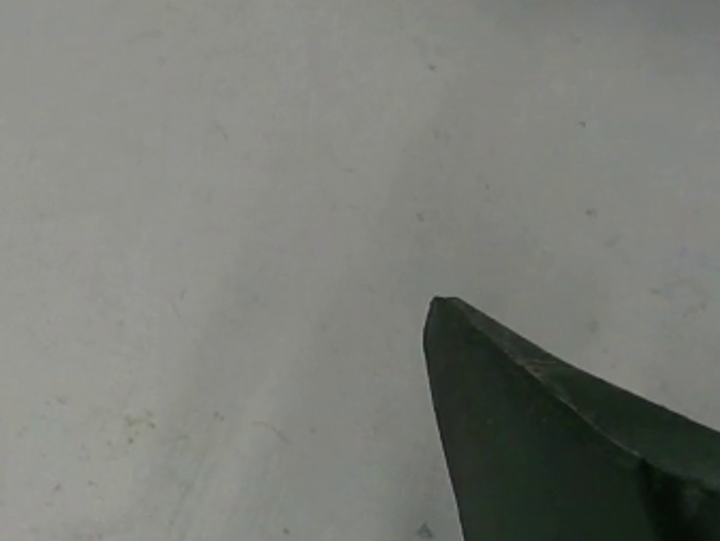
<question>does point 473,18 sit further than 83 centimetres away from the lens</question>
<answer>No.</answer>
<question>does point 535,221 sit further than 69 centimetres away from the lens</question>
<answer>No.</answer>
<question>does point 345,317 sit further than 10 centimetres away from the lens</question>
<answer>Yes.</answer>
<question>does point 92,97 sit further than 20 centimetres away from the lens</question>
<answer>Yes.</answer>
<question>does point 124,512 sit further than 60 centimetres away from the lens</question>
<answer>No.</answer>
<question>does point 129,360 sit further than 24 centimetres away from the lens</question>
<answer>Yes.</answer>
